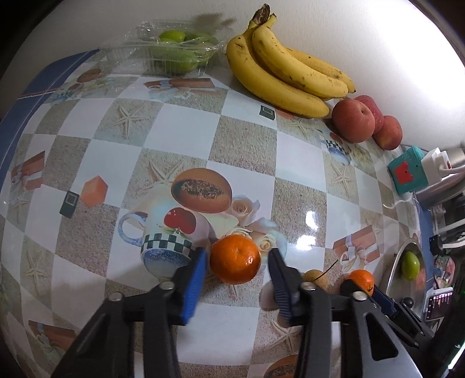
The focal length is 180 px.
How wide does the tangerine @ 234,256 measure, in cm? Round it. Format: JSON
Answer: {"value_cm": 3}
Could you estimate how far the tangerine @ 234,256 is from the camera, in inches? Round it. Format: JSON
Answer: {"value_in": 4}
